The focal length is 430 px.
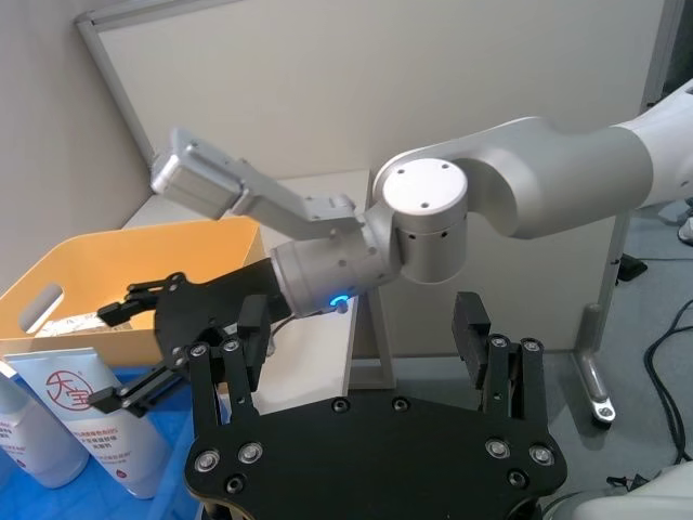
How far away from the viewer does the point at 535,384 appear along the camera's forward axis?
147 mm

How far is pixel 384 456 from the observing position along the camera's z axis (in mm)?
121

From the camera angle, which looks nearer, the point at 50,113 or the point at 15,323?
the point at 15,323

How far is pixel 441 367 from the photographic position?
1.331 meters

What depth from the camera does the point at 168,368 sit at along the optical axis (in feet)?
0.897

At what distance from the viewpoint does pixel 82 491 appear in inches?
16.27

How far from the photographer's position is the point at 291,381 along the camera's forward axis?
1.577 feet

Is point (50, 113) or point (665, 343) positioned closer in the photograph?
point (50, 113)

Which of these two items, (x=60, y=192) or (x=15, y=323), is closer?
(x=15, y=323)

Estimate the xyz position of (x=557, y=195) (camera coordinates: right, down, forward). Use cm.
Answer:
(15.4, -4.7, 30.8)

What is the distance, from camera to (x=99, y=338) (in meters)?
0.412

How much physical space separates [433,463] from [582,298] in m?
1.102

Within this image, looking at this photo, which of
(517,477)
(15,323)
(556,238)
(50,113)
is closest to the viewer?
(517,477)

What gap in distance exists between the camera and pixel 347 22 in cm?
69.9

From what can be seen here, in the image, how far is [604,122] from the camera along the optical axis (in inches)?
31.01

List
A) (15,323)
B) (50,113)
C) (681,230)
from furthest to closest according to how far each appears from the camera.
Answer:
(681,230) > (50,113) > (15,323)

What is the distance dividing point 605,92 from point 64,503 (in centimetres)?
97.5

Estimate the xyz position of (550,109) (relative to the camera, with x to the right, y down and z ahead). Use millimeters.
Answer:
(377, -278, 778)

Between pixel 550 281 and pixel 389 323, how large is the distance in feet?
1.356

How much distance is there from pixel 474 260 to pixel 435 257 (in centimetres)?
73.5

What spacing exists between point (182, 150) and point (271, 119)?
0.632 meters

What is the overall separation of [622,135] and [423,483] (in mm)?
317

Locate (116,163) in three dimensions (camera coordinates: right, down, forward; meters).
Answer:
(-0.441, -0.188, 0.813)
